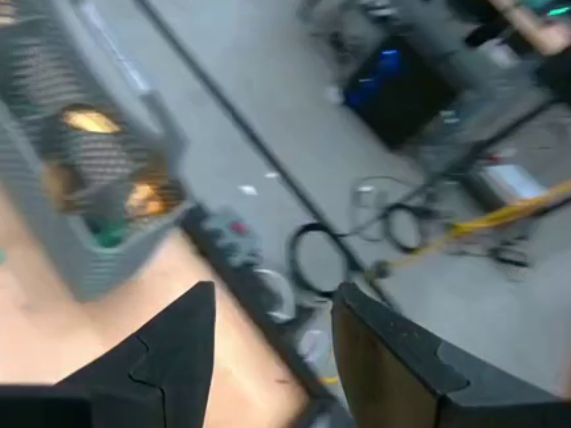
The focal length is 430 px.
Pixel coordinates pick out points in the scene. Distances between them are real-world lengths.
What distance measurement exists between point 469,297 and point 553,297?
70.8 cm

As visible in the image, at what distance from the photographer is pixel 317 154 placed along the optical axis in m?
2.11

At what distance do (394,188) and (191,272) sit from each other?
192.1 cm

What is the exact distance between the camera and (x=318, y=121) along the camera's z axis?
89.01 inches

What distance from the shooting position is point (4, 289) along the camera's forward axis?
389 mm

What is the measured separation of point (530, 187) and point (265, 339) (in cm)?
250.3

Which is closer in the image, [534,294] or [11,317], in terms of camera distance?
[11,317]

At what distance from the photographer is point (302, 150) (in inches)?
81.73

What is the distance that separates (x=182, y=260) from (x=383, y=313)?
451 mm

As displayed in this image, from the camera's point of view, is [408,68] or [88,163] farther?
[408,68]

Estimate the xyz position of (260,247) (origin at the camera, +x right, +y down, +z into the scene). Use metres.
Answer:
(-0.101, 0.128, 1.641)

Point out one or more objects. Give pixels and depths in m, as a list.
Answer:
- basket (47, 141): 0.405 m

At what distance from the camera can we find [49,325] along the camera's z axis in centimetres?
39.6

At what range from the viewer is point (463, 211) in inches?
99.30

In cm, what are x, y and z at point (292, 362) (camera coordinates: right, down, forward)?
(0.7, 17.7, 50.7)

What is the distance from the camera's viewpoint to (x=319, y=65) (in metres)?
2.55

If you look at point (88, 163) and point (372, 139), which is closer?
point (88, 163)

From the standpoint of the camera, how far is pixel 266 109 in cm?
209.0
